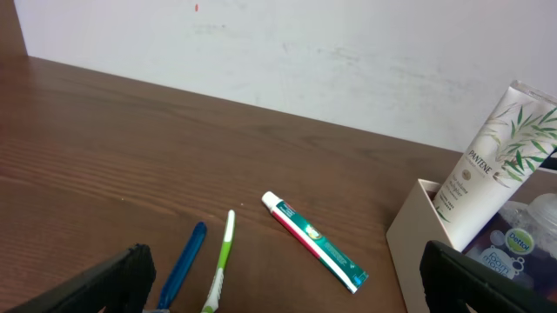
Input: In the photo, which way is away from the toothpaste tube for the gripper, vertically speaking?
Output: up
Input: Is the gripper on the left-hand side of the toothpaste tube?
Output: yes
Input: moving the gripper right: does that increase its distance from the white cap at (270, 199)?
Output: yes
